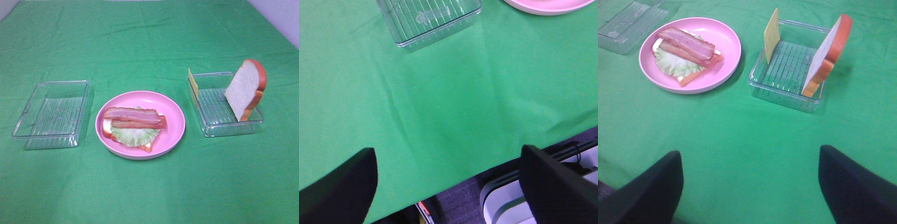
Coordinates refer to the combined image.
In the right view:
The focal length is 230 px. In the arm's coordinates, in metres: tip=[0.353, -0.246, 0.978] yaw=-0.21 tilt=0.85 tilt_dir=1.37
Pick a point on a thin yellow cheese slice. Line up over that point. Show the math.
Thin yellow cheese slice: pixel (772, 35)
Spot straight below the gripper: (744, 204)
Error right in the picture ~ 0.060 m
Error up in the picture ~ 0.329 m
Picture right, in the arm's axes = (cos(yaw), sin(yaw)) = (cos(-0.21), sin(-0.21)) = (0.978, -0.208)
Picture up, in the arm's axes = (-sin(yaw), cos(yaw)) = (0.208, 0.978)
Move = error right * picture right + error up * picture up = 0.060 * (0.978, -0.208) + 0.329 * (0.208, 0.978) = (0.127, 0.309) m
New position = tip + move = (0.353, -0.246) + (0.127, 0.309) = (0.480, 0.063) m
Distance to move = sqrt(0.127**2 + 0.309**2) = 0.334 m
Lined up before moving (within 0.02 m)? 0.334 >= 0.02, so no
